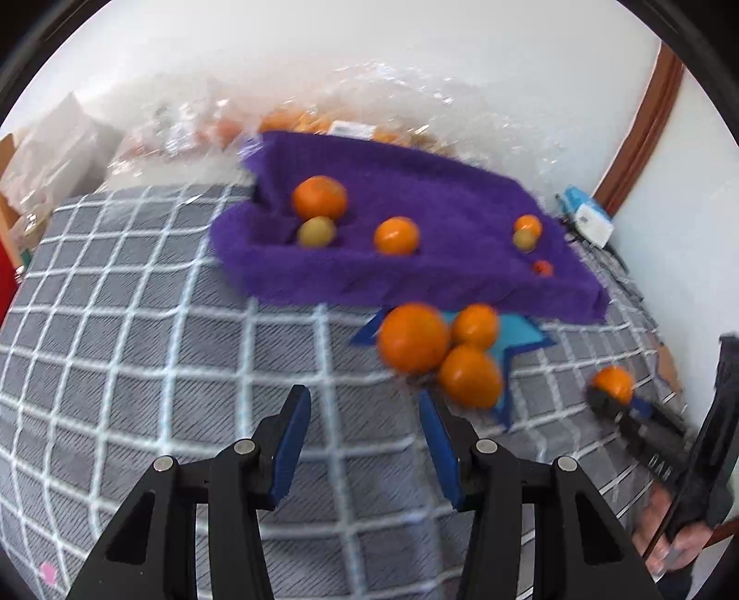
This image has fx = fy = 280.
The direct distance between the surface at (472, 364) and the surface at (515, 280) works out to 3.3 inches.
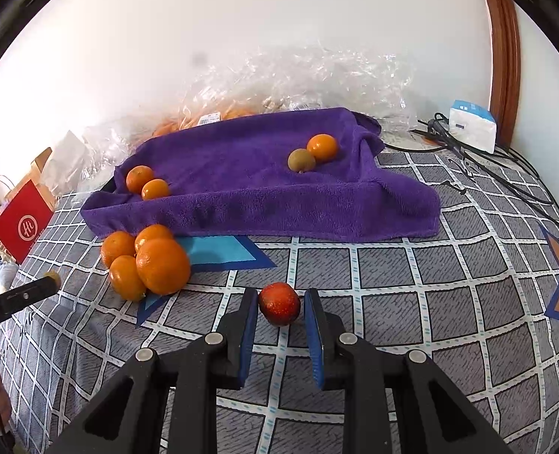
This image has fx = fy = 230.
The direct distance between the surface at (120, 232) and the surface at (316, 151) works out to 8.3 inches.
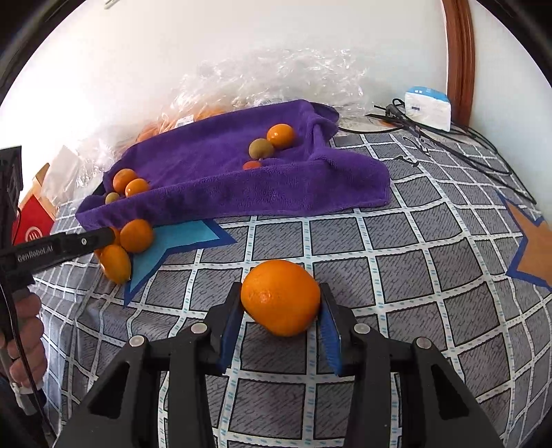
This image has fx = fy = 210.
The direct distance between the surface at (321, 181) and the surface at (218, 156) works out to 6.4 inches.
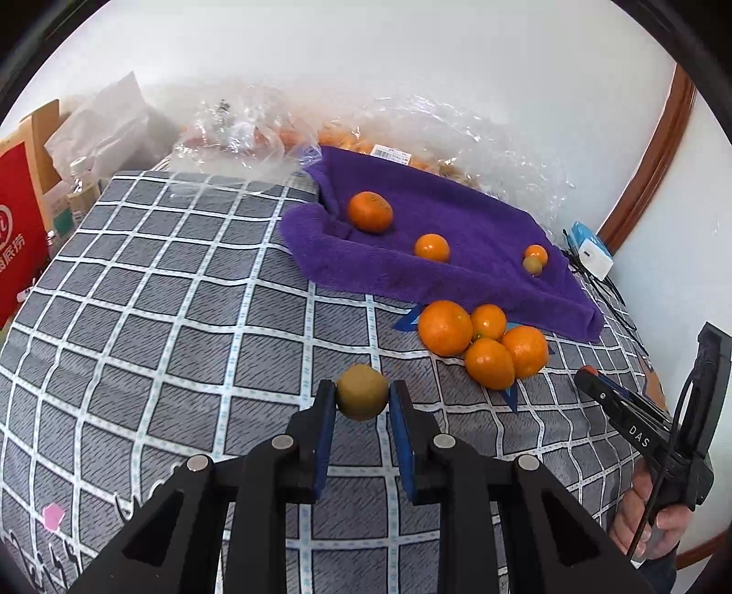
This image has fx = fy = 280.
The direct distance between the surface at (502, 209) and the surface at (494, 432) works out to 13.2 inches.
